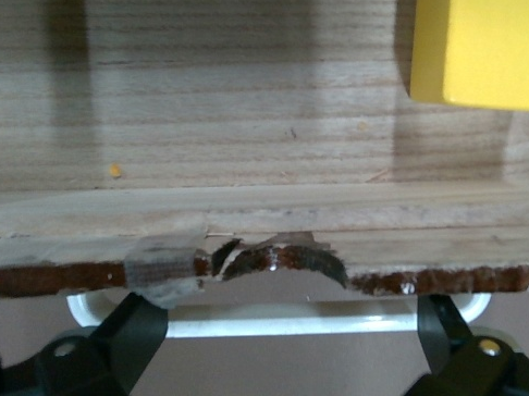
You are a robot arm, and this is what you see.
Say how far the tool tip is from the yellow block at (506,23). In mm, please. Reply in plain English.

Measured from the fingertips, the yellow block at (506,23) is 129 mm away.

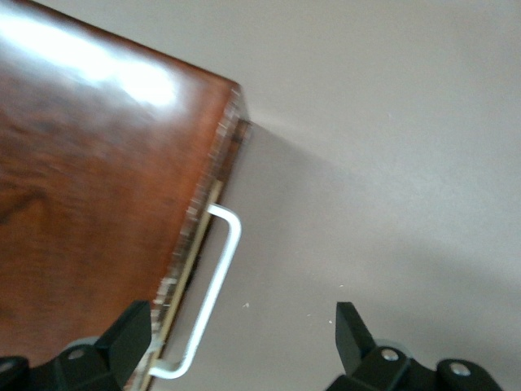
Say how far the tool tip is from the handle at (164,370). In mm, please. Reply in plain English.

Measured from the fingertips, the handle at (164,370) is 170 mm away.

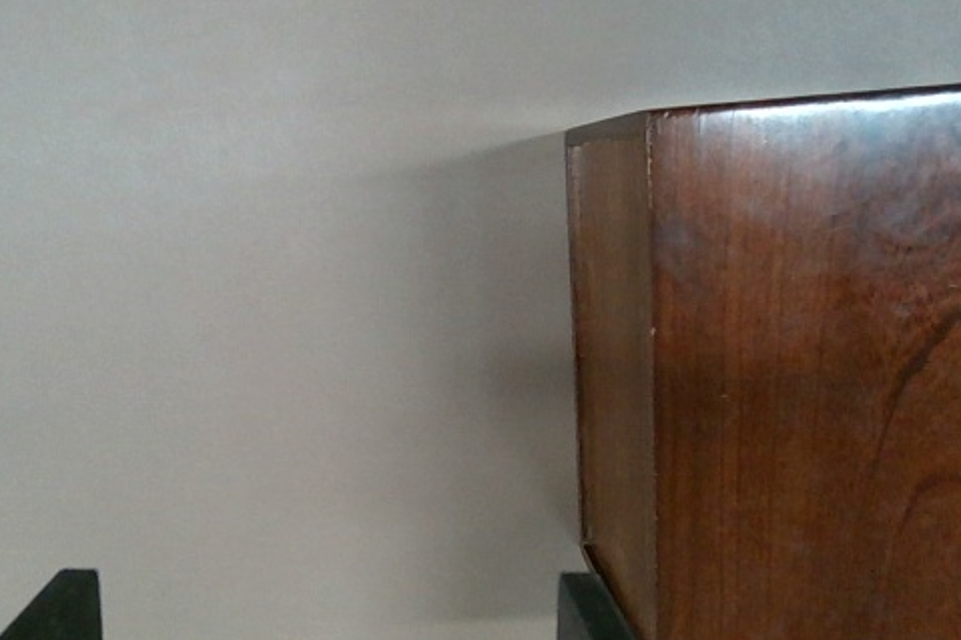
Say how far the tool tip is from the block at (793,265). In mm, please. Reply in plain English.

Measured from the fingertips, the block at (793,265) is 337 mm away.

